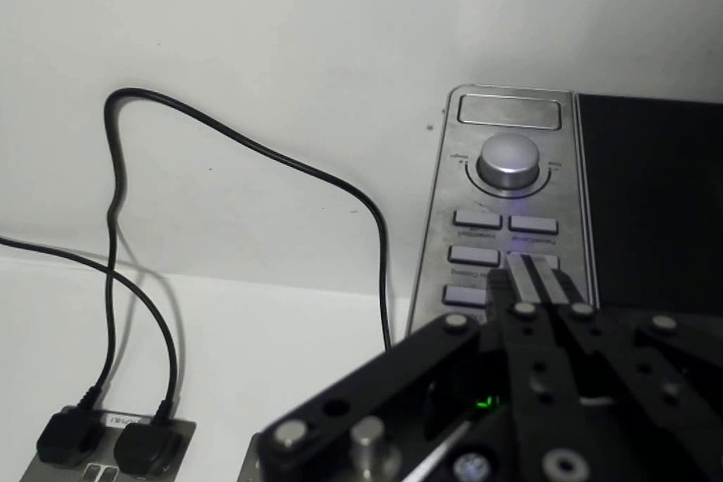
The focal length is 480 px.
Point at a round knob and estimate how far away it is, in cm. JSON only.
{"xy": [509, 156], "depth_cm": 24.6}
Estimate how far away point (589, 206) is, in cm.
24.0
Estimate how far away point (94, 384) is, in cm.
49.7
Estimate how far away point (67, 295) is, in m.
0.560
